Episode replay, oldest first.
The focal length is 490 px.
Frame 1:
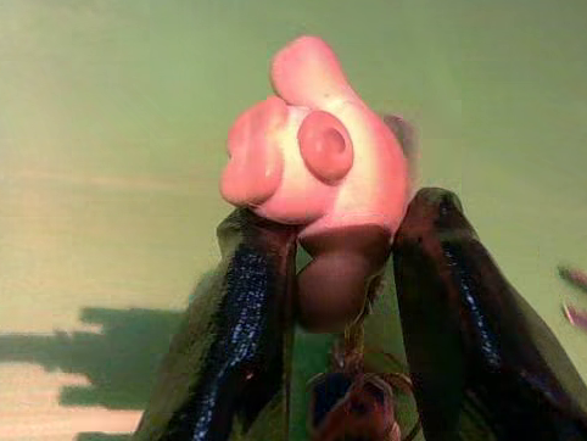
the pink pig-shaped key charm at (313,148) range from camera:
0.08 meters
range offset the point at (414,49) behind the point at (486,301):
0.11 meters
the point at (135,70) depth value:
0.15 meters
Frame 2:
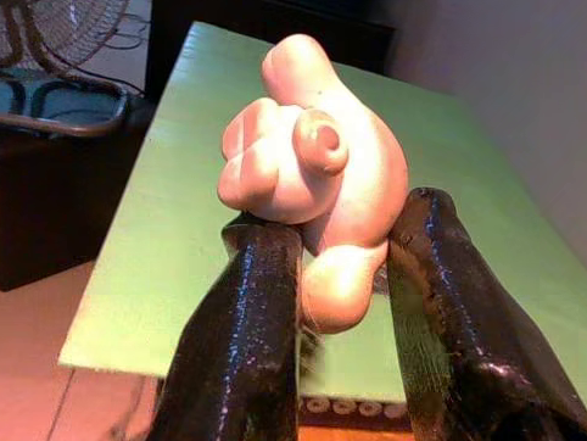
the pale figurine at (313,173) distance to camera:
0.09 meters
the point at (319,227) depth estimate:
0.09 meters
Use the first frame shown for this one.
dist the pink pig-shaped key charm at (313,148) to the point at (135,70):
0.09 meters
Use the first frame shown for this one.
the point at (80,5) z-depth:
0.15 meters
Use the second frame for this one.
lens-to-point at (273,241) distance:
0.08 meters
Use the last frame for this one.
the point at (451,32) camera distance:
0.84 meters
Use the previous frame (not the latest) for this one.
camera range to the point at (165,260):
0.11 meters
